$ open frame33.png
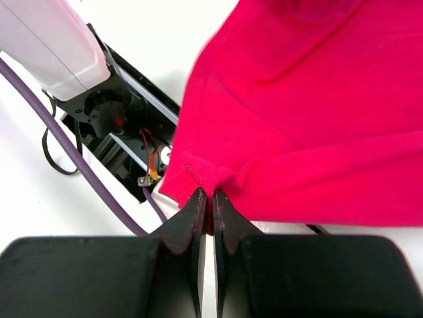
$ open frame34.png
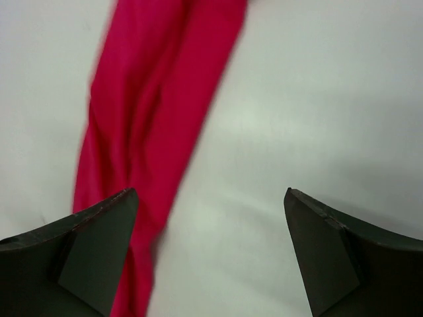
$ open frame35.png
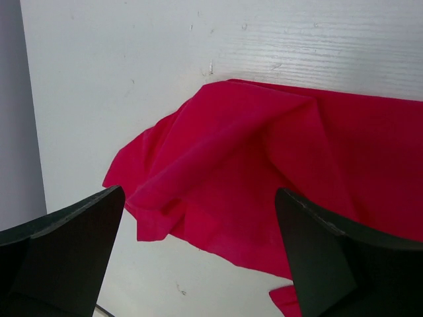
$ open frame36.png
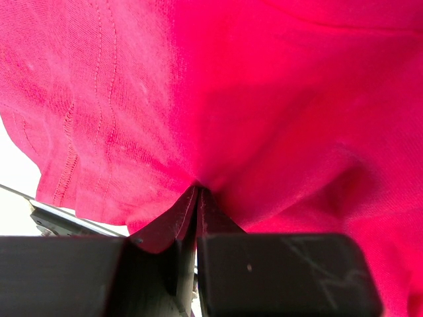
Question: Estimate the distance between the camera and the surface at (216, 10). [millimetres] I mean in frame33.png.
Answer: 366 mm

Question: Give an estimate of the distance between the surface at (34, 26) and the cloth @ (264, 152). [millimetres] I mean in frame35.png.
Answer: 337 mm

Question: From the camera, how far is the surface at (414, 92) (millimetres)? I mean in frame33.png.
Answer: 296 mm

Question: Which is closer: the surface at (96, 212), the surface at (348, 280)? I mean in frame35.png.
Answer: the surface at (348, 280)

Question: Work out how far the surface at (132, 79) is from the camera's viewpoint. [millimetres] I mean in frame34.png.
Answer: 281 mm

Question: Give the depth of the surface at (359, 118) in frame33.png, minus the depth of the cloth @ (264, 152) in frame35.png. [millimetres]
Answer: 88 mm

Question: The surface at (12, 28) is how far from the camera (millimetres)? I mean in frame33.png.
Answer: 169 mm

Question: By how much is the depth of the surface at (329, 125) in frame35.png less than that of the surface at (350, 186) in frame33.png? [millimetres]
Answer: 96 mm

